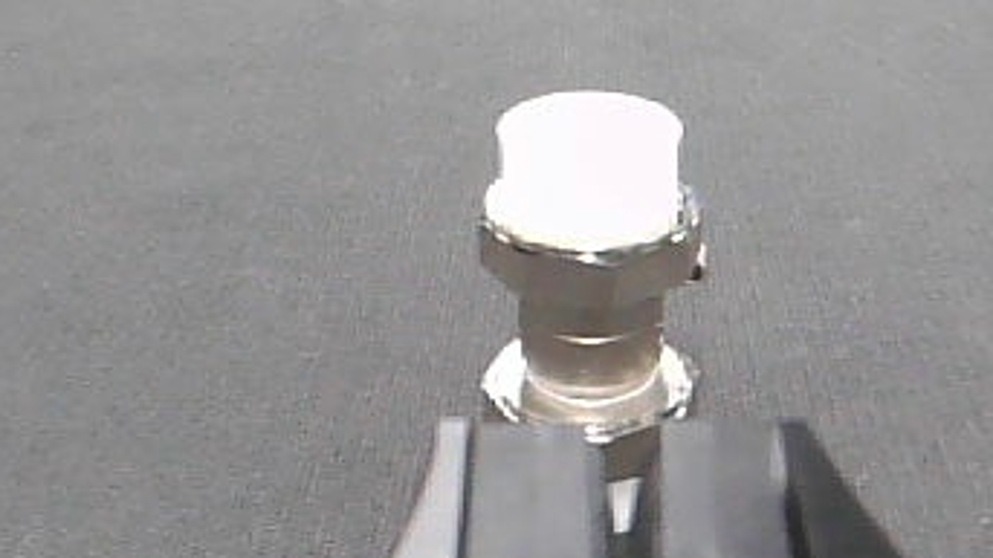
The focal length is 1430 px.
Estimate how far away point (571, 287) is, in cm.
29.1
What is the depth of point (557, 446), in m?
0.102
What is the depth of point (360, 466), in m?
0.363
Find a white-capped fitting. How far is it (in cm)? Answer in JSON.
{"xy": [586, 183], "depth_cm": 28.9}
